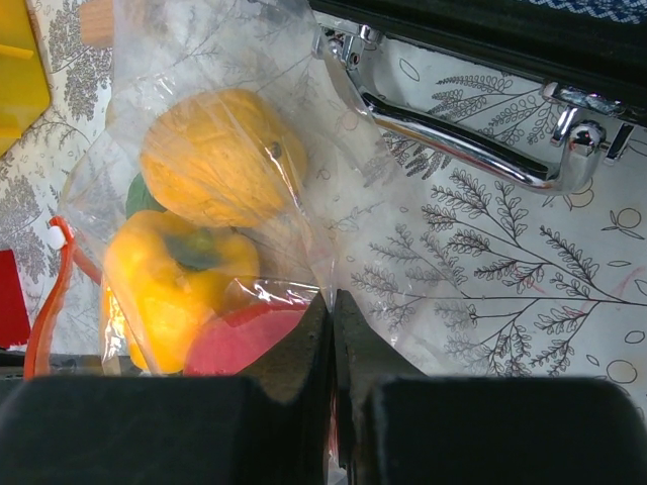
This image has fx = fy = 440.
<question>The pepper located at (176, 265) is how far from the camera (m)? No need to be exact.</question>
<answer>0.18 metres</answer>
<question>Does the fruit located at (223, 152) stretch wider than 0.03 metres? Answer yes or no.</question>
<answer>Yes</answer>
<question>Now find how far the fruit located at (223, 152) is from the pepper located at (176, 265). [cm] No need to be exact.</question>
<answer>5 centimetres</answer>
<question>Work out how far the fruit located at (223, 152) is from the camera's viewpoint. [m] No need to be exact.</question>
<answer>0.17 metres</answer>
